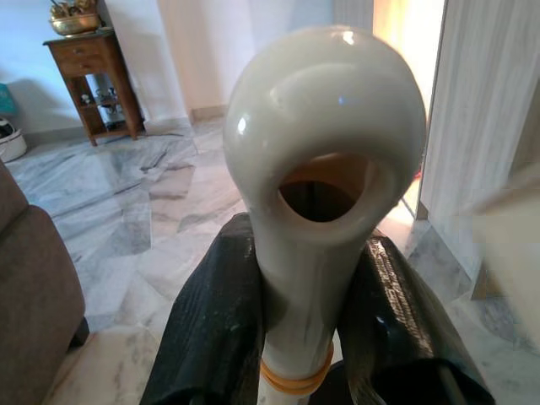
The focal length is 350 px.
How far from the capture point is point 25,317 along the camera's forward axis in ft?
2.551

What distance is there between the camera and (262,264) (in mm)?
68

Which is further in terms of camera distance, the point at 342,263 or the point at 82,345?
the point at 82,345

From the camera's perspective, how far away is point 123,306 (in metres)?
1.095

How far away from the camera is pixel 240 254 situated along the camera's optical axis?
71 mm

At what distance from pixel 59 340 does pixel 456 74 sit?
3.994 ft

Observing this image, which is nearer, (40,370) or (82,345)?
(40,370)

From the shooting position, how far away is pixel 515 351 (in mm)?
836

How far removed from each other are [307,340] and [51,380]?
101.8 centimetres

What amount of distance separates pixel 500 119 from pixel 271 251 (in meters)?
0.872

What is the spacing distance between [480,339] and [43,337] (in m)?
1.060

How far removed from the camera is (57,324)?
83.8 centimetres

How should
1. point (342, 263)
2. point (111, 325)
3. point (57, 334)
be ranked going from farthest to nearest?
point (111, 325)
point (57, 334)
point (342, 263)

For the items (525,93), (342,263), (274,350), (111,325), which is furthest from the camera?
(111,325)

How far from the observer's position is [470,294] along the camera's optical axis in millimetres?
957

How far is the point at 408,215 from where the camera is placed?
4.270 feet

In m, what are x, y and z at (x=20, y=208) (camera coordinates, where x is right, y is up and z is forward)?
(-0.608, -0.023, 0.819)

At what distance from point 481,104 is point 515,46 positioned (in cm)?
15.4

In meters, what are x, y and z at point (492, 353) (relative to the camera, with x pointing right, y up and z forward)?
(0.529, -0.377, 0.838)

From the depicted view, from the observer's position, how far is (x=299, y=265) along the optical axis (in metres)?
0.063

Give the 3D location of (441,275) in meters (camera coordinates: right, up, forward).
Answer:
(0.506, -0.230, 1.043)

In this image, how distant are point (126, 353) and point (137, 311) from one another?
14.3cm

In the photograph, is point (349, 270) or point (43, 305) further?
point (43, 305)
